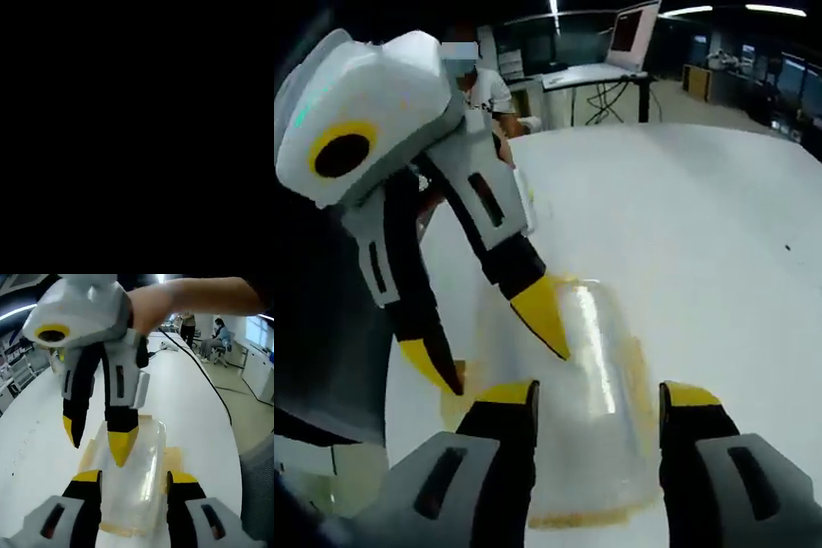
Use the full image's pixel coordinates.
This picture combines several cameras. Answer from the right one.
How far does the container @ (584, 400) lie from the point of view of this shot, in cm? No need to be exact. The camera is 19 centimetres from the container @ (584, 400).
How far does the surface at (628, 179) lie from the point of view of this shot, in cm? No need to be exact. Looks like 37 centimetres.
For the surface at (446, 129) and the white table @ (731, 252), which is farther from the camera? It's the white table @ (731, 252).
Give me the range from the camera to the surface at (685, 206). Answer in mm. 311 millimetres or so.
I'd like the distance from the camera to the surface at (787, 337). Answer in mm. That's 163 millimetres.
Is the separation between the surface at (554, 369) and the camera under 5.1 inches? no
